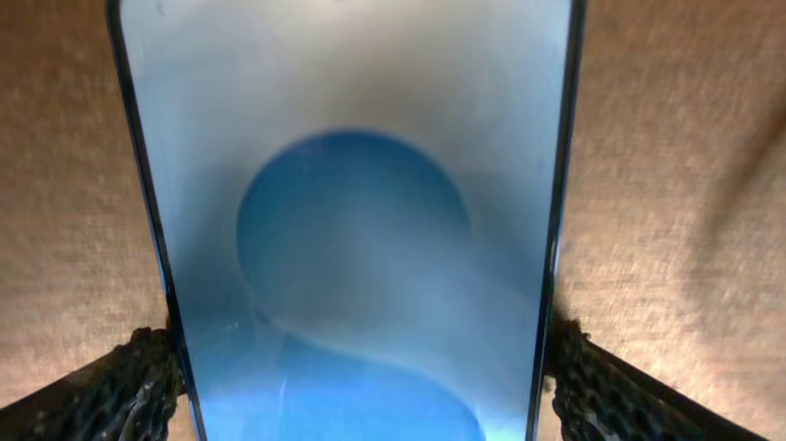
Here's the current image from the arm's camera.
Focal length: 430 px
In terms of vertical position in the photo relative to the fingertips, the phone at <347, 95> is further up.
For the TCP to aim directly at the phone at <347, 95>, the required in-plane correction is 4 millimetres to the left and 57 millimetres up.
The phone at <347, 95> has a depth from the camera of 73 millimetres.
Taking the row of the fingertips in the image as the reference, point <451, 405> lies below it.
